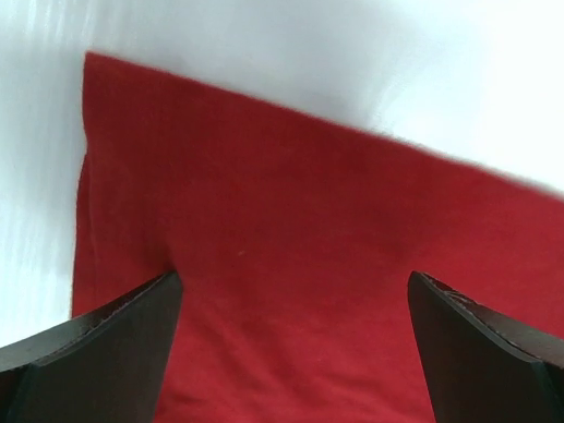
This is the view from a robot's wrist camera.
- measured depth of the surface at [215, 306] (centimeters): 16
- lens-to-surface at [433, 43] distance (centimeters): 13
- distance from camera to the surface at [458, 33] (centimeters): 13
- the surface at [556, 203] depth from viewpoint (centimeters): 15
